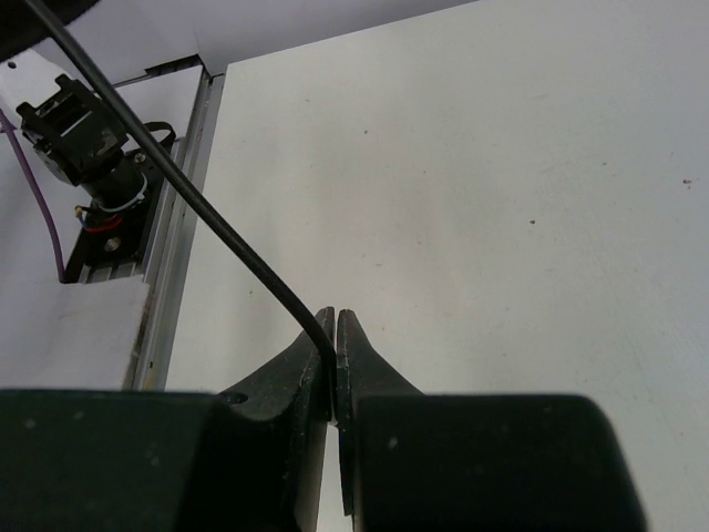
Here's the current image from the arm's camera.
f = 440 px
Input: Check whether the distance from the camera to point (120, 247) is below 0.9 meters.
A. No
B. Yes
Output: B. Yes
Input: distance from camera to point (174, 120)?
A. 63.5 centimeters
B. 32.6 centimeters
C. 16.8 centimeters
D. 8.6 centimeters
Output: A. 63.5 centimeters
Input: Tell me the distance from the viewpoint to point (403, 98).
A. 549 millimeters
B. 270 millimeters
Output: A. 549 millimeters
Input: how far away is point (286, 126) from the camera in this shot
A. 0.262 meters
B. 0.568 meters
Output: B. 0.568 meters
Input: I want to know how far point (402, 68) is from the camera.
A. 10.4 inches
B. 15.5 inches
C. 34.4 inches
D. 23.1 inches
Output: D. 23.1 inches
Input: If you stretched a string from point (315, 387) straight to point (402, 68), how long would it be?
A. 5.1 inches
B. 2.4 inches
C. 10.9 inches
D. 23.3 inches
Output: D. 23.3 inches
